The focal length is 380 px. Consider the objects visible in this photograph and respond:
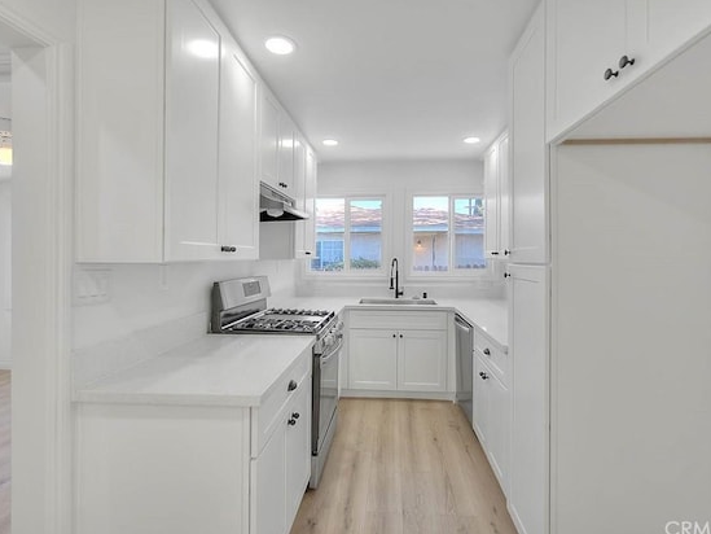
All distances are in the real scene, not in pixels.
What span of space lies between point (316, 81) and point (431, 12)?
89 centimetres

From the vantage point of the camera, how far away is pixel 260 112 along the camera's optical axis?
7.40ft

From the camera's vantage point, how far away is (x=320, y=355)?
216 centimetres

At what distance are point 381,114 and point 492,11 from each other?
128 centimetres

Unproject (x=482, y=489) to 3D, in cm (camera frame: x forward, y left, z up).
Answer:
(223, -74, -130)

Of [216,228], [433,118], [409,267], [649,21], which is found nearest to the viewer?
[649,21]

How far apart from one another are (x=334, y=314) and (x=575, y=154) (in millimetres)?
1938

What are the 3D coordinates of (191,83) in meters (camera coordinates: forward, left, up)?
(1.46, 0.62, 0.69)

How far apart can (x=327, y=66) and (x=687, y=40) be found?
5.78 ft

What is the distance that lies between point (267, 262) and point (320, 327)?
4.22ft

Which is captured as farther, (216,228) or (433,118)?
(433,118)

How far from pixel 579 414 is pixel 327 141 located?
2971 millimetres

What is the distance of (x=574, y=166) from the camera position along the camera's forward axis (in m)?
1.44

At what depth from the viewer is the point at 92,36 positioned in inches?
51.9

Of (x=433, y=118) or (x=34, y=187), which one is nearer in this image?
(x=34, y=187)

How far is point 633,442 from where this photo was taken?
1.44 metres

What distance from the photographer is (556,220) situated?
4.75 feet

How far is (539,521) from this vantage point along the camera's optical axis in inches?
60.7

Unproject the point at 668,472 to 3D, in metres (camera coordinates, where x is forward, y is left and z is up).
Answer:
(1.41, -1.17, -0.77)

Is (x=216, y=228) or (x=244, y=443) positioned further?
(x=216, y=228)

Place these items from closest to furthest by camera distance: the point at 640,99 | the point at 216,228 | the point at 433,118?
the point at 640,99 → the point at 216,228 → the point at 433,118

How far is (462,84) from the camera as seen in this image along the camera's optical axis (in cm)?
234

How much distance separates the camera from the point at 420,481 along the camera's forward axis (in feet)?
7.58
